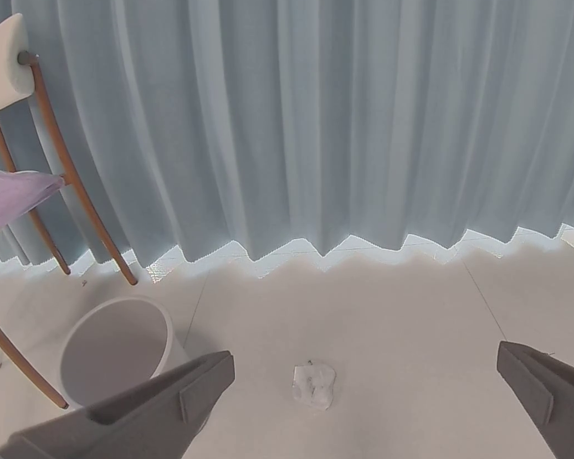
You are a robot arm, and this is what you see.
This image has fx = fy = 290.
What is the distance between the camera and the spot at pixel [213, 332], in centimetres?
72.9 centimetres.
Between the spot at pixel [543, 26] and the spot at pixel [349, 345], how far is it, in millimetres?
866 millimetres.
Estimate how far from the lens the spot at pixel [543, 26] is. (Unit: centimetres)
37.0 centimetres.
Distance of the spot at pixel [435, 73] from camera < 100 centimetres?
Yes.
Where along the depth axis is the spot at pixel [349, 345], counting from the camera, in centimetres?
63.1 centimetres.
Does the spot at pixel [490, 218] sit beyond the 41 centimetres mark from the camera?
Yes.
